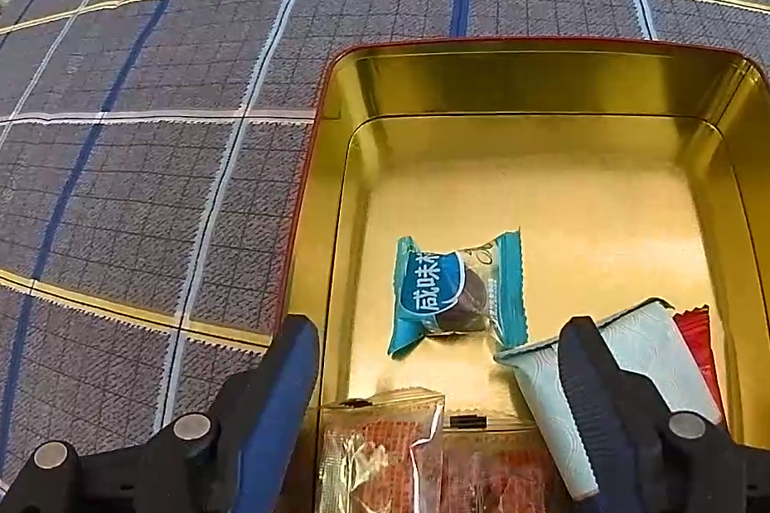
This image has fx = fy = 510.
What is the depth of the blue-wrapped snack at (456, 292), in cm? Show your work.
Physical size ≈ 4.2 cm
Edge pixels: (395, 297), (521, 288)
Apparent size = √((521 − 395)² + (297 − 288)²) = 126 px
Distance from the camera = focal length × physical size ÷ apparent size = 510 × 4.2 ÷ 126 = 17.0 cm
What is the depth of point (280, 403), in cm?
8.5
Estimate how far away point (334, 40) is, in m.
0.26
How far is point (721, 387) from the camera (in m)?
0.16
